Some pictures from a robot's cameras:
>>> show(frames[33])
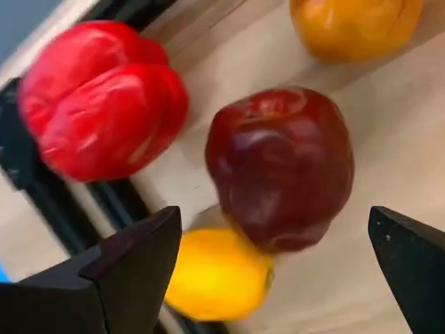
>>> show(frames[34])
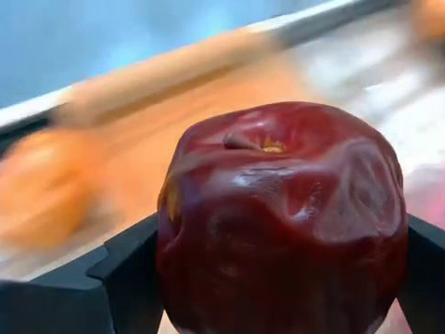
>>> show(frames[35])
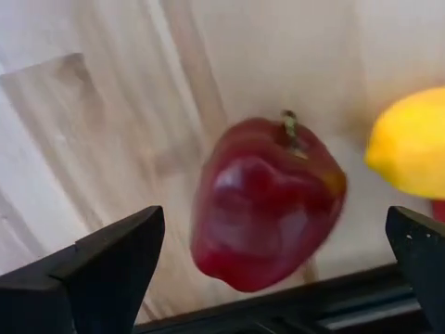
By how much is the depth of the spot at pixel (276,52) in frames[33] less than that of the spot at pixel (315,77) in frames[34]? 7.7in
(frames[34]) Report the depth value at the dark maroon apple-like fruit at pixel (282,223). 2.4in
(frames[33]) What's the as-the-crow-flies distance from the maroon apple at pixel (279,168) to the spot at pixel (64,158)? 4.0in
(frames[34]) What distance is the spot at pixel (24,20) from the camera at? 12.5in
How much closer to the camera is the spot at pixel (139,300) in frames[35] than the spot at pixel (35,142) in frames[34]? 5.4in
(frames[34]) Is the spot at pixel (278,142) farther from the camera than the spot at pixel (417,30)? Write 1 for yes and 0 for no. 0
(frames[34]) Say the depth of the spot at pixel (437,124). 15.0in
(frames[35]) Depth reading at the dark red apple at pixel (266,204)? 4.4in
